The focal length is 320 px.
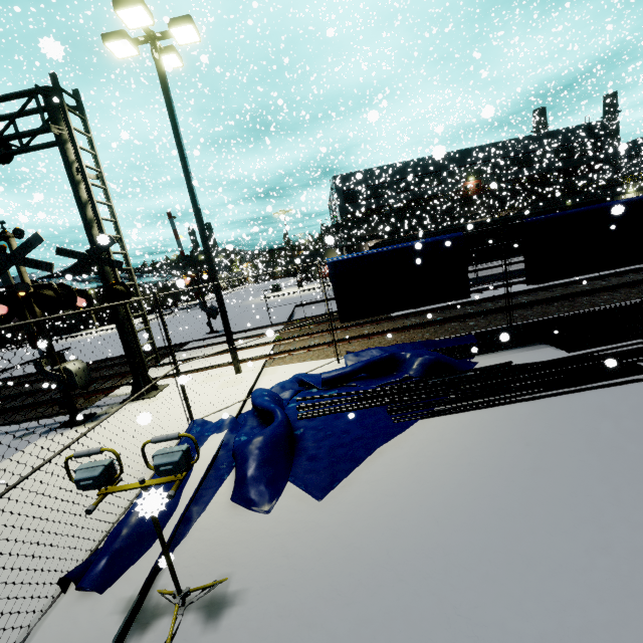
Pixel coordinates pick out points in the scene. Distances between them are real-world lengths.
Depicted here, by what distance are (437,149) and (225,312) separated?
27.6ft

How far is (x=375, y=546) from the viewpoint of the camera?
3.55 meters

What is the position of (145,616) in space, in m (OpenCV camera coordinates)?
(-1.80, 3.02, 3.29)

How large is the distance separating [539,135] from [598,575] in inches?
2415

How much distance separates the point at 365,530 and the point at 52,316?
472 cm

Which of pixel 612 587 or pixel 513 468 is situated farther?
pixel 513 468

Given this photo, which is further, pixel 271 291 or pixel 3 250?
pixel 271 291

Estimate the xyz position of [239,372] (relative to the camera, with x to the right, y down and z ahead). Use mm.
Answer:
(-2658, 1647, 10438)

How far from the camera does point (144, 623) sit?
322 cm

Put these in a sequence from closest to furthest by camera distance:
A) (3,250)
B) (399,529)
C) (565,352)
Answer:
1. (399,529)
2. (565,352)
3. (3,250)

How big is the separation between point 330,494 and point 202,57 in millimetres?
10008

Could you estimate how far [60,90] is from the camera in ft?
27.4

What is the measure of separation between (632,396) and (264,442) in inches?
241

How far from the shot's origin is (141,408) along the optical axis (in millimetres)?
9047

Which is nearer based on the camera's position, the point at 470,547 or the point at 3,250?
the point at 470,547

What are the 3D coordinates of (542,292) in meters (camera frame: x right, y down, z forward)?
(9.02, -1.17, 13.16)

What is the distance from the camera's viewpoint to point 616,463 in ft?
13.2

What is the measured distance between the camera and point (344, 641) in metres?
2.73

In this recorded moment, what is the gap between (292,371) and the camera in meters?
10.1

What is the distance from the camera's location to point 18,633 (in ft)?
10.2

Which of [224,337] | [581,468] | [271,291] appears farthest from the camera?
[271,291]

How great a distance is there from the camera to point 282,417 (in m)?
5.91

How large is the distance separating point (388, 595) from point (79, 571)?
3505mm
